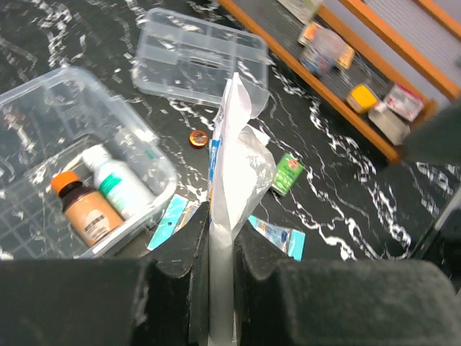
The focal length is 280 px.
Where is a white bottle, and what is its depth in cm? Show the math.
Location: (117, 183)
Edges: (101, 191), (128, 166)
Size in the image = √((128 - 101)² + (191 - 166)²) = 37 px
Physical size ≈ 4.1 cm
Depth = focal length × physical size / size in the image = 280 × 4.1 / 37 = 31.0 cm
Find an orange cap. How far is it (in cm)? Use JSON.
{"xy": [65, 178], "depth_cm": 31.4}
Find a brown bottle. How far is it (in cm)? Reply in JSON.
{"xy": [88, 212], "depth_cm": 30.0}
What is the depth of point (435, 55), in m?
0.39
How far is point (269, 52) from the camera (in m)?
0.52
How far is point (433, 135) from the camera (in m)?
0.14
